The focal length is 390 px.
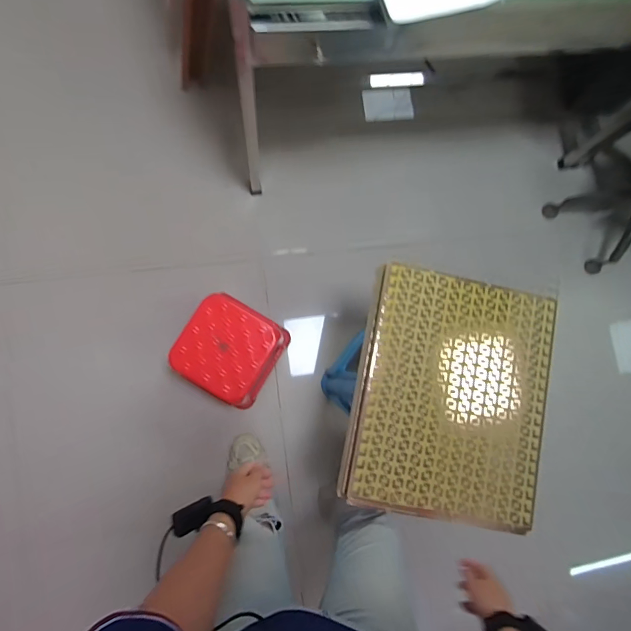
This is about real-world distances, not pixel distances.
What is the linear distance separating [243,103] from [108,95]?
1.19 meters

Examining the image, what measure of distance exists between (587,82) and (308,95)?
97.9 centimetres

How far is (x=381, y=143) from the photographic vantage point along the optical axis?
1642mm

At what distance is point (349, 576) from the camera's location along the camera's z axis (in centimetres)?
68.8

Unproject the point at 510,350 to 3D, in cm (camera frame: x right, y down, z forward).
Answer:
(42.2, 7.6, 85.1)

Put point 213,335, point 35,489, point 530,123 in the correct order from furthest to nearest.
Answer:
1. point 530,123
2. point 35,489
3. point 213,335

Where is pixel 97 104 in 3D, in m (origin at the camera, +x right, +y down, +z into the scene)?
(-0.954, -0.922, 1.716)

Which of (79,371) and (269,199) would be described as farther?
(269,199)

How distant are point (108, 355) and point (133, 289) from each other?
29.1cm

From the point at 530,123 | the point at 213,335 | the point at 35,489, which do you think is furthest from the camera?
the point at 530,123

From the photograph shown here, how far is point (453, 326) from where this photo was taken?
852 millimetres

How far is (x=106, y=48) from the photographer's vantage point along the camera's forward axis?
161.0cm

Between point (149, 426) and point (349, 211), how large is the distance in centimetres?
123.0

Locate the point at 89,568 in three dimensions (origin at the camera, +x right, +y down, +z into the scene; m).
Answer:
(-0.797, 0.893, 1.387)

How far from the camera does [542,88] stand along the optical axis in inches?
54.75

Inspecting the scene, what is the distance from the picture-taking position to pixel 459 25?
62.11 inches

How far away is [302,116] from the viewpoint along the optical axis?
161.1 cm

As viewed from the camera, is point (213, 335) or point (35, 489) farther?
point (35, 489)

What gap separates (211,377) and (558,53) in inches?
60.71

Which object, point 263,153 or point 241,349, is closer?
point 241,349

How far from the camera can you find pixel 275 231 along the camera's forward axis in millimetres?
1767

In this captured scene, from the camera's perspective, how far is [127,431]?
1575 mm

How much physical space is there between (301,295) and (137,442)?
2.993 feet
